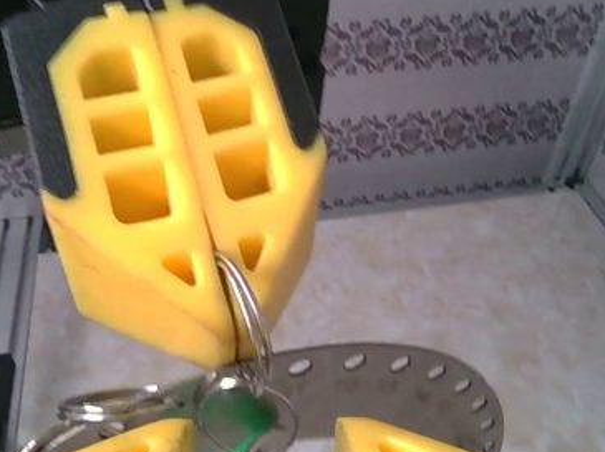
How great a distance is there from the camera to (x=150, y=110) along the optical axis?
11.2cm

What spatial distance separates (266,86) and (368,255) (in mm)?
684

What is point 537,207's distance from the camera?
87.1 cm

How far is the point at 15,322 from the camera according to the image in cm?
70.1

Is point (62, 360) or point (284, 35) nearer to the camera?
point (284, 35)

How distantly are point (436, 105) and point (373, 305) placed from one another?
0.911ft

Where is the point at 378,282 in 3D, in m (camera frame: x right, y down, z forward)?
(0.087, 0.065, 0.766)

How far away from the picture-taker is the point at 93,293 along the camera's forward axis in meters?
0.114

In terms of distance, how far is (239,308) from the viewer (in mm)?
105

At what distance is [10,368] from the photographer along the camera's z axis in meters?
0.640

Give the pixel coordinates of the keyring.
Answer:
[249,317]

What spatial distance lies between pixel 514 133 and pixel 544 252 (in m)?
0.181

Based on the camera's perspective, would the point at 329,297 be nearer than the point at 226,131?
No

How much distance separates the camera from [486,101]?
852 mm

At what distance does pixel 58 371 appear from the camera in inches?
25.95

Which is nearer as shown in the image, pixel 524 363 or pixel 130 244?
pixel 130 244

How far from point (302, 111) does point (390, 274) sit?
0.669 m

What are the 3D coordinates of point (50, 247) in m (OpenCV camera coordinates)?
(-0.318, 0.027, 0.806)
